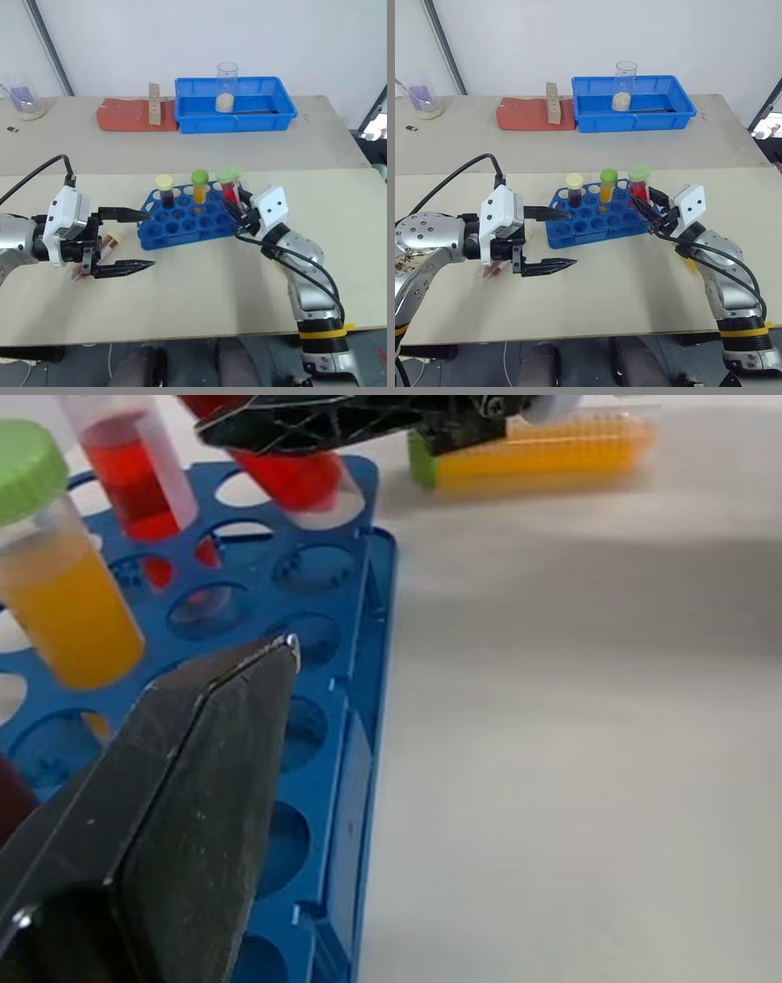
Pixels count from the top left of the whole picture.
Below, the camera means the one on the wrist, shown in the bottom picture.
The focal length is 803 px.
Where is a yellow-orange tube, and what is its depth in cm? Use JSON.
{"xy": [533, 454], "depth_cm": 36.4}
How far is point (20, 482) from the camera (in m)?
0.190
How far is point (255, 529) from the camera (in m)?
0.294
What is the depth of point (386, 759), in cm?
26.6
